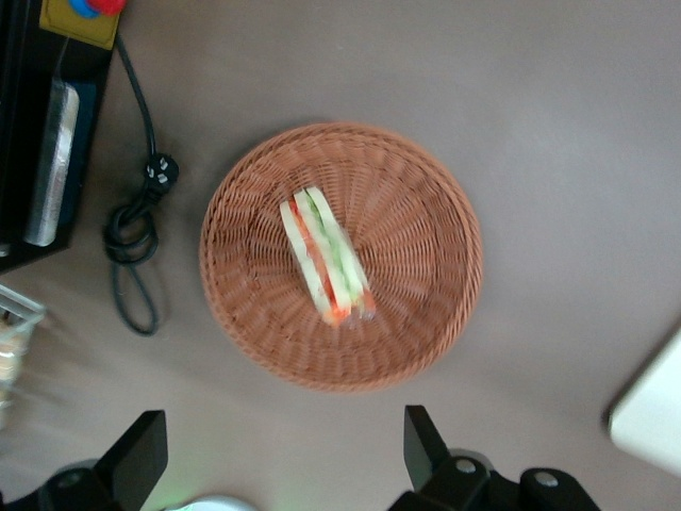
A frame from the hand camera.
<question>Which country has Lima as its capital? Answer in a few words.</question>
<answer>Peru</answer>
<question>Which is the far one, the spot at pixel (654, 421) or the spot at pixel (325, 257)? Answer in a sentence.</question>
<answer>In terms of distance to the camera, between the spot at pixel (654, 421) and the spot at pixel (325, 257) the larger belongs to the spot at pixel (654, 421).</answer>
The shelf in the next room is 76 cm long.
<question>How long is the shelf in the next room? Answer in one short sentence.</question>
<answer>The shelf in the next room is 76 cm long.</answer>
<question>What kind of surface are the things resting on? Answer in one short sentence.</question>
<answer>They are resting on a plain, smooth greyish surface.</answer>
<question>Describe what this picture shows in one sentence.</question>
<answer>A wrapped sandwich lies in a round woven basket on a grey surface, with a black cord to the left and black gripper parts at the bottom edge.</answer>
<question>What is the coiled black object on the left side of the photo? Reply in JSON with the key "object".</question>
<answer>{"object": "power cord with a plug"}</answer>
